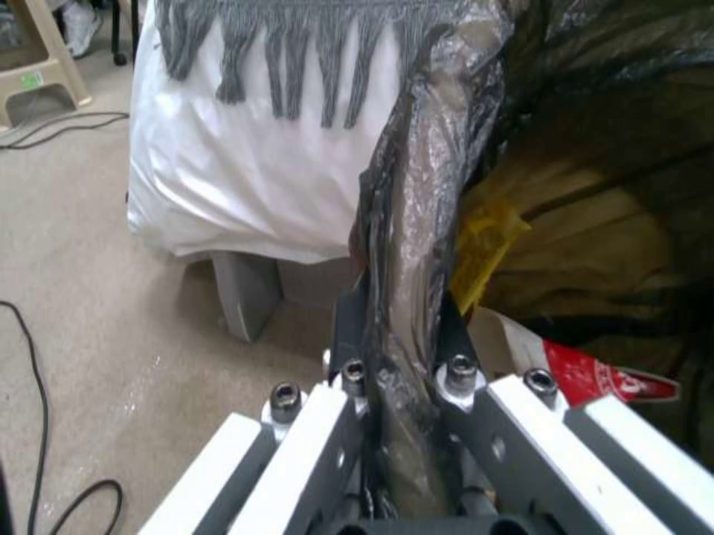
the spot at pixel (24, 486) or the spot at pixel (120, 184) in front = spot at pixel (24, 486)
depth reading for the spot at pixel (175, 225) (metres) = 0.565
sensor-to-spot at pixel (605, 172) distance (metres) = 0.190
